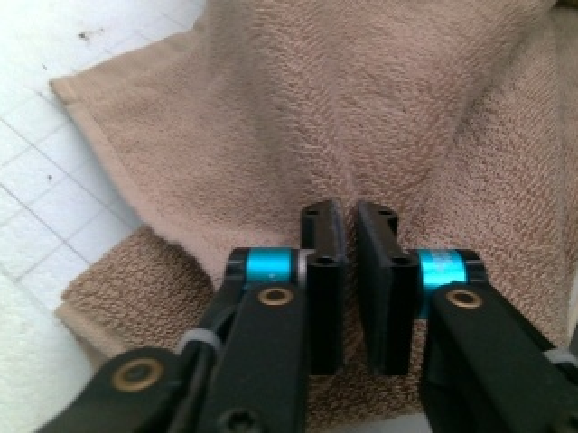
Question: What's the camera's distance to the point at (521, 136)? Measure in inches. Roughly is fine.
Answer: The point at (521, 136) sits about 6 in away.

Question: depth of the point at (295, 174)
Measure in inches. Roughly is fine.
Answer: Estimated at 5 in.

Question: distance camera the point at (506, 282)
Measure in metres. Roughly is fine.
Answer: Its depth is about 0.12 m.

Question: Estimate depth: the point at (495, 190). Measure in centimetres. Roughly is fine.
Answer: The depth is 14 cm.

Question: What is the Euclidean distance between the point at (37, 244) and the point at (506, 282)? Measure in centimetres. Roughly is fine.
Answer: roughly 16 cm

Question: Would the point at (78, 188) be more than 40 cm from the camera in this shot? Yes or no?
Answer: no

